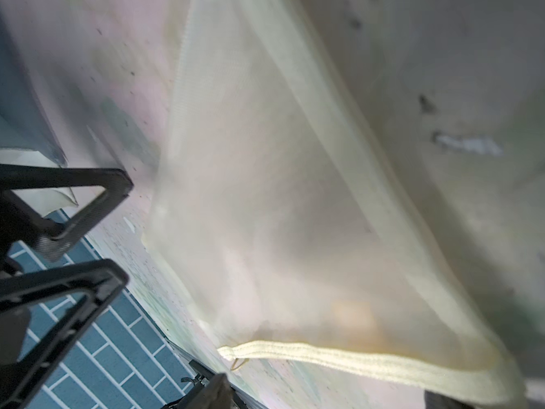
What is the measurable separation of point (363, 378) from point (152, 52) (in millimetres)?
144

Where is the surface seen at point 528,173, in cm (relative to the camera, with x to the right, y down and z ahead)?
(4.3, -0.5, 4.0)

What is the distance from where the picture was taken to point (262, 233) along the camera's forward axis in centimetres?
10.6

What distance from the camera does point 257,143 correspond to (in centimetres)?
8.0

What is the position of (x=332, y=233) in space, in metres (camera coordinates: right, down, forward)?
(0.018, 0.008, 0.079)

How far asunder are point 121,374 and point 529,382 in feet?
2.705

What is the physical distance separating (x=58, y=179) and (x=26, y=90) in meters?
0.128

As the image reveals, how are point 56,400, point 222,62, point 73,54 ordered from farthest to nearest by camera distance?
point 56,400, point 73,54, point 222,62

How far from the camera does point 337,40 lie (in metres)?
0.053

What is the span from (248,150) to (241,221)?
3.6 centimetres

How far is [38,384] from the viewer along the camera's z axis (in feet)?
0.515

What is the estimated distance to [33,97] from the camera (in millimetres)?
260

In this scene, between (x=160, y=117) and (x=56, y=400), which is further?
(x=56, y=400)

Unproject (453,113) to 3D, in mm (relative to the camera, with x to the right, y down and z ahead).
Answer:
(32, -15, 44)

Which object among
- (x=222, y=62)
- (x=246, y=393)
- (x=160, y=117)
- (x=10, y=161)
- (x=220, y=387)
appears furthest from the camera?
(x=246, y=393)

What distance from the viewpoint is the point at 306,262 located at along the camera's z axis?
9.7 cm

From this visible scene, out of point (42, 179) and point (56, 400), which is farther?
point (56, 400)

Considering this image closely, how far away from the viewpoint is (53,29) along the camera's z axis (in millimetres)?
154

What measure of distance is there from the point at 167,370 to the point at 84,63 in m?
0.762

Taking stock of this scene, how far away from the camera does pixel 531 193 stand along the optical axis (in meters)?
0.041

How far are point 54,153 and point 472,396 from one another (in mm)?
366

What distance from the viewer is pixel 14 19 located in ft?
0.615

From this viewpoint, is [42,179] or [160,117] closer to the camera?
[160,117]
